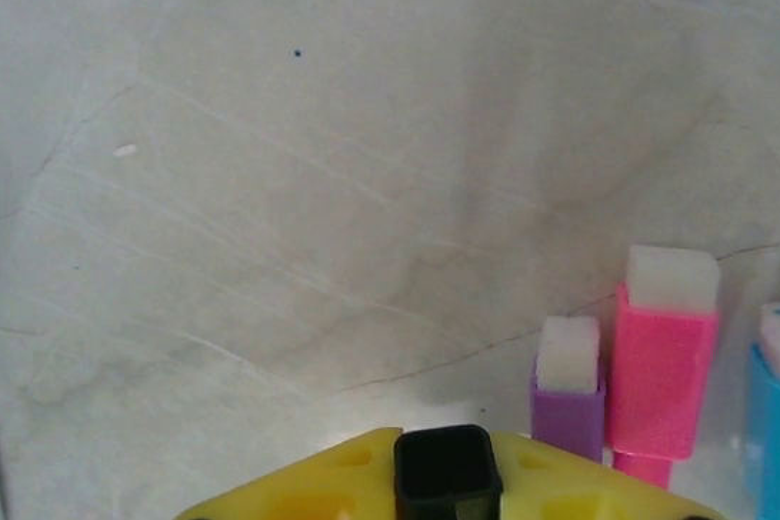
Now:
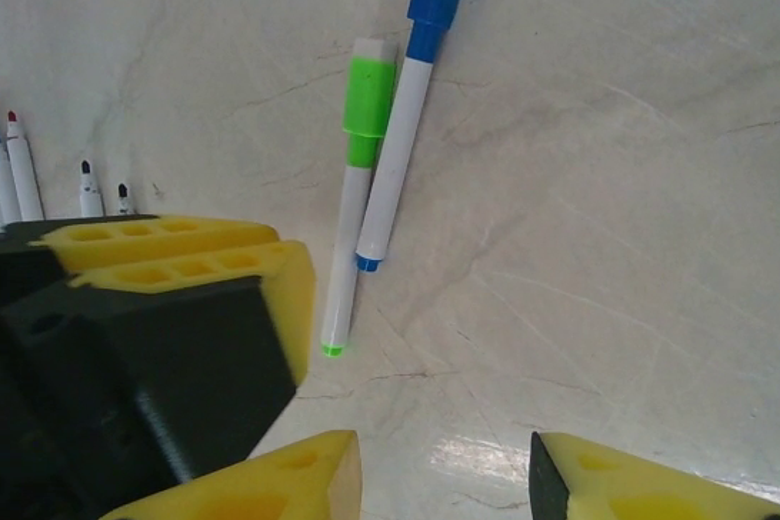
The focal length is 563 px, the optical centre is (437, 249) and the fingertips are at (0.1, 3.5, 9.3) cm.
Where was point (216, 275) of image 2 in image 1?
out of view
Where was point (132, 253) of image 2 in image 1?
out of view
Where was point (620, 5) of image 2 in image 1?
[164, 233]
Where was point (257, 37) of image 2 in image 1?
out of view
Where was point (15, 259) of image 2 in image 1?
out of view
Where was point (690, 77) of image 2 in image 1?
[279, 325]
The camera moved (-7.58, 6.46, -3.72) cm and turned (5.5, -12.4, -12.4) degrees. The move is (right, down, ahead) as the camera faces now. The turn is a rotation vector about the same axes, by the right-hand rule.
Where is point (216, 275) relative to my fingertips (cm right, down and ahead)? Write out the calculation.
In image 1: out of view, so can't triangulate
Estimated depth ≈ 13.3 cm
Right of the camera = (x − centre x) × depth / focal length = (216 − 437) × 13.3 / 563 = -5.2 cm
Down from the camera = (y − centre y) × depth / focal length = (275 − 249) × 13.3 / 563 = 0.6 cm
From the fingertips = (right, down, depth) − fingertips = (-5.2, 0.6, 13.3) − (0.1, 3.5, 9.3) = (-5.3, -2.9, 4.0) cm
If I closed now, would that point be between the fingertips? no
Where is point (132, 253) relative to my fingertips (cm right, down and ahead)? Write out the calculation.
In image 1: out of view, so can't triangulate
Estimated depth ≈ 14.6 cm
Right of the camera = (x − centre x) × depth / focal length = (132 − 437) × 14.6 / 563 = -7.9 cm
Down from the camera = (y − centre y) × depth / focal length = (253 − 249) × 14.6 / 563 = 0.1 cm
From the fingertips = (right, down, depth) − fingertips = (-7.9, 0.1, 14.6) − (0.1, 3.5, 9.3) = (-8.0, -3.4, 5.3) cm
If I closed now, would that point be between the fingertips? no
